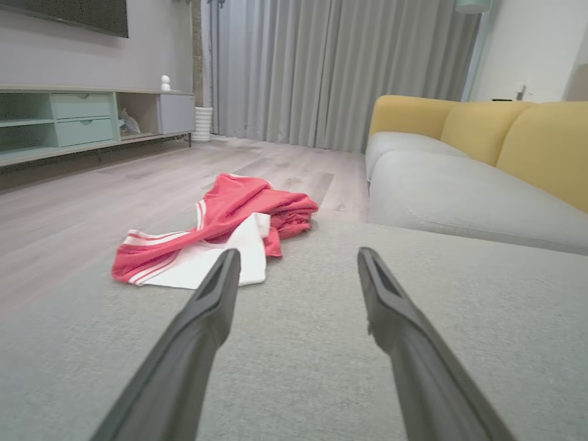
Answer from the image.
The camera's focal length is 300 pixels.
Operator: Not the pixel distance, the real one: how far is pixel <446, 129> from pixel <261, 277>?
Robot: 272 cm.
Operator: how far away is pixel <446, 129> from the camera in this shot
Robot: 254 cm.
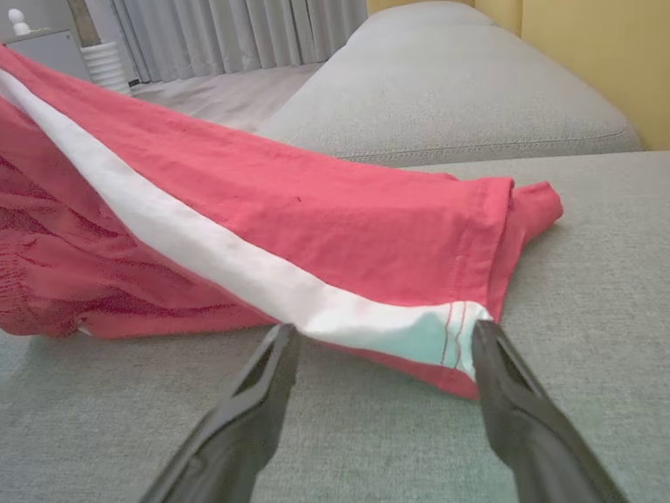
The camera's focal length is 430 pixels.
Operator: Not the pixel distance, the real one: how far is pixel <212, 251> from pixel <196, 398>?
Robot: 6 cm.
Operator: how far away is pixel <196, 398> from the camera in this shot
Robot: 18 cm.
